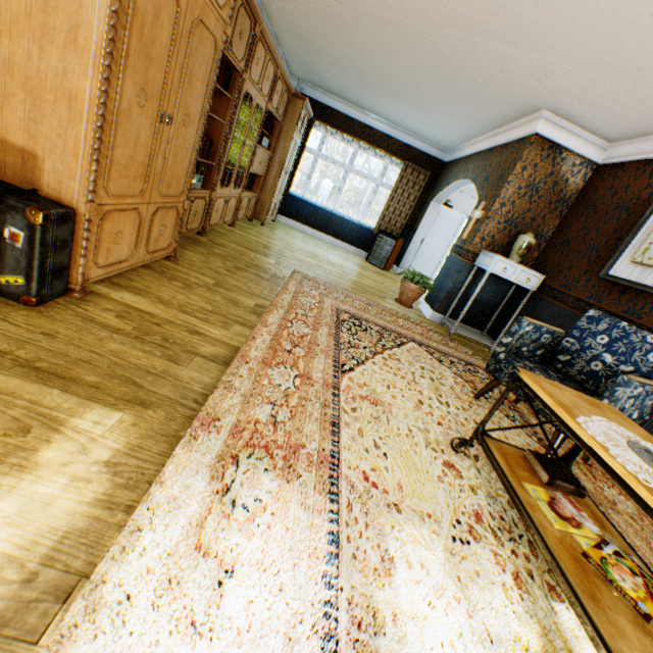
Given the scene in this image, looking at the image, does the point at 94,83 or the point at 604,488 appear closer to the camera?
the point at 94,83

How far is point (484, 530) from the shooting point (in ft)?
5.48

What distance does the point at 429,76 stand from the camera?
4.75m

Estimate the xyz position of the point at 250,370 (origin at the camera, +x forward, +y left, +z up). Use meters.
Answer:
(2.09, 0.49, -0.28)

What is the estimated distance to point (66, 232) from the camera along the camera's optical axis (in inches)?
72.5

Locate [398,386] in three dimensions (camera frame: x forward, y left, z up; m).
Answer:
(2.74, -0.60, -0.50)

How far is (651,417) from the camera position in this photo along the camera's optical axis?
111 inches

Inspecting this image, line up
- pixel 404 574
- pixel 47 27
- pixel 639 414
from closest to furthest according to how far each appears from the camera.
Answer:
1. pixel 404 574
2. pixel 47 27
3. pixel 639 414

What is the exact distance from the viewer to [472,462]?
2.16 m

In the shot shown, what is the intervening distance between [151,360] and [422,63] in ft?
17.0

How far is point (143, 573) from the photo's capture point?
3.14 feet

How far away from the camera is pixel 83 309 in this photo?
2.02 meters

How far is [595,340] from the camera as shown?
3.01 meters

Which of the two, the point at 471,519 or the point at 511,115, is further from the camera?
the point at 511,115

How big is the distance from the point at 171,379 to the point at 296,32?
20.1 feet

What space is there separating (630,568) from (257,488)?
1.71 meters

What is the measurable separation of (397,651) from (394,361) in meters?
2.31

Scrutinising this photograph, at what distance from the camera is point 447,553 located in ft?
4.73

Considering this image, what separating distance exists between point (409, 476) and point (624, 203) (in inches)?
175

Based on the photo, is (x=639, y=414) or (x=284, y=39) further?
(x=284, y=39)

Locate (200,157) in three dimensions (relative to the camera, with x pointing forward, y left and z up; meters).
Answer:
(3.85, 1.49, 1.99)

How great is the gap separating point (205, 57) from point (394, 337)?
3114 millimetres

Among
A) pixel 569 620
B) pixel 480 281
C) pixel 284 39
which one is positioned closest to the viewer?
pixel 569 620
